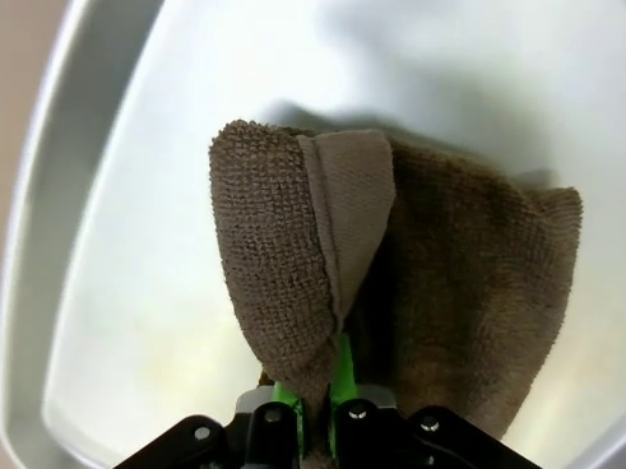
Input: For the log: distance between pixel (213, 407) and pixel (574, 325), in mm?
Output: 153
Input: Assess if pixel (589, 87) is at a larger distance from the camera than pixel (592, 346). (yes/no)
Output: No.
Input: Estimate the distance from the camera to pixel (574, 325). [mm]
Output: 146
Input: Which is further off, pixel (514, 170) or pixel (213, 407)?
Output: pixel (213, 407)
Input: Please tell me the depth of pixel (553, 119) as seen from the camera. [mm]
Output: 120
Input: So is pixel (407, 157) further from the camera than 200 millimetres, would you say? (yes/no)
Output: No.
